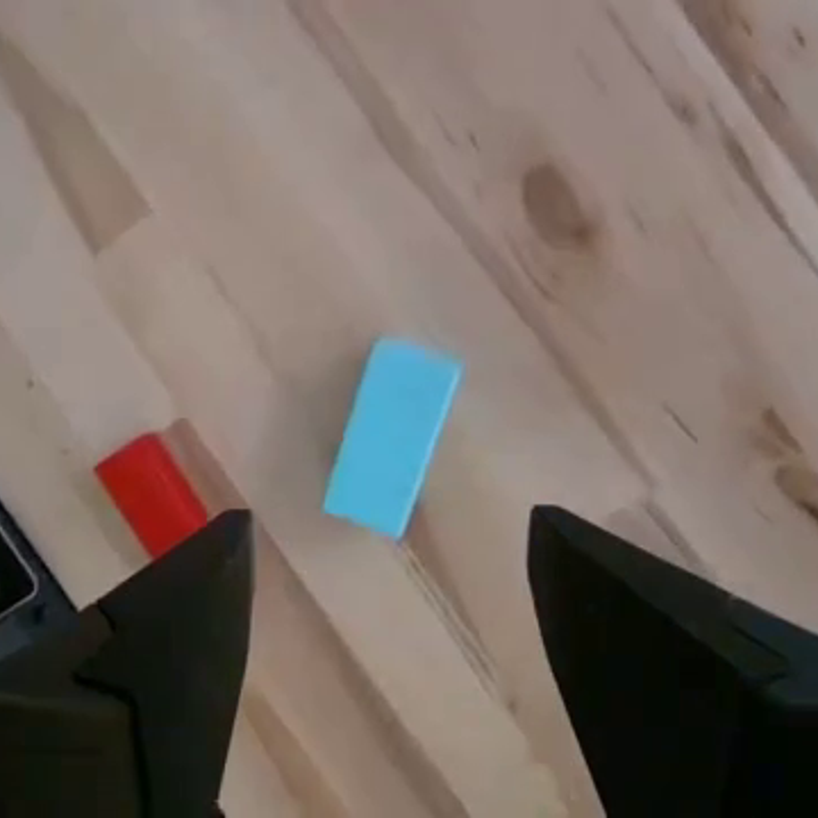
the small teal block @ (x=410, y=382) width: 2.9 cm
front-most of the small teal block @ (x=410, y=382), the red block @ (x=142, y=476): the small teal block
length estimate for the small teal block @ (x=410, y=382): 6.4 cm
